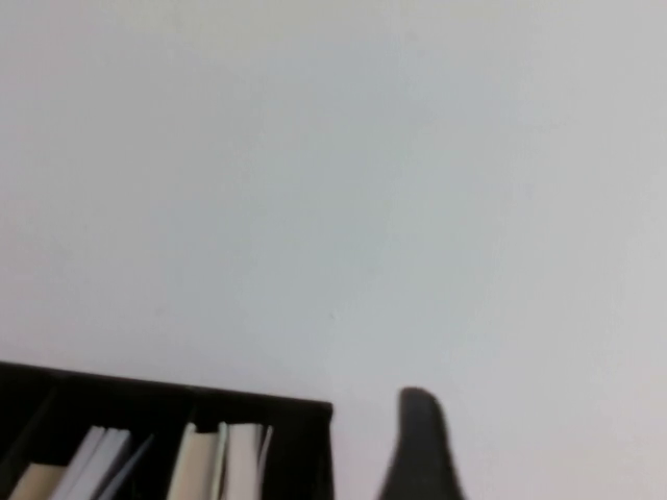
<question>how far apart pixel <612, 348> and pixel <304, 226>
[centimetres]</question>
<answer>19.4 centimetres</answer>
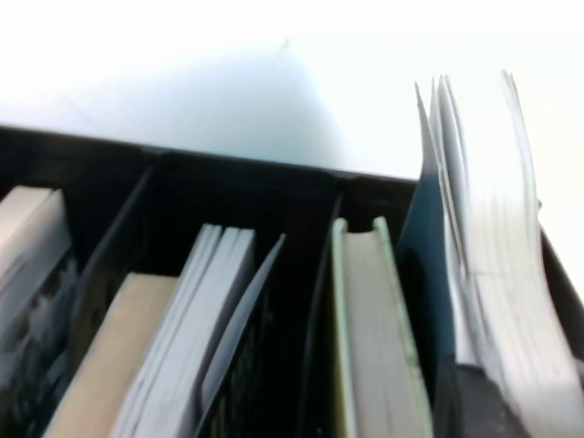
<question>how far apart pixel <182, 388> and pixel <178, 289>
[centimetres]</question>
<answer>4.2 centimetres</answer>
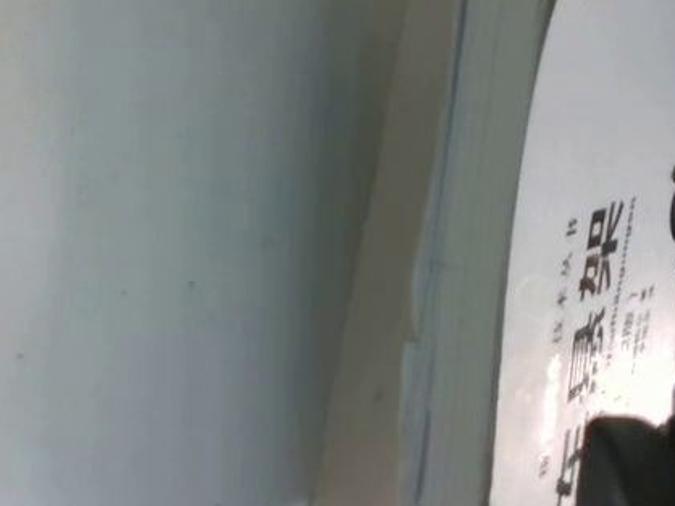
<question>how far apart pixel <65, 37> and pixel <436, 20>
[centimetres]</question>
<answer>11.8 centimetres</answer>
